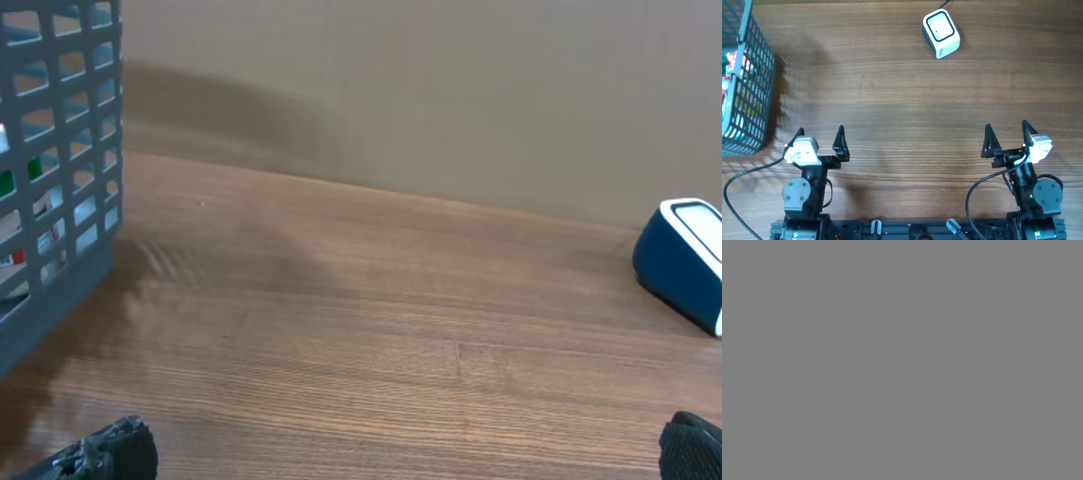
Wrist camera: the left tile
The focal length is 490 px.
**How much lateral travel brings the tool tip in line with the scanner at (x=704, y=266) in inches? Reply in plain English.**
It comes to 10.5 inches to the right.

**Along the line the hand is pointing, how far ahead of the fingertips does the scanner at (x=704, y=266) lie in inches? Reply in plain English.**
12.9 inches in the pointing direction.

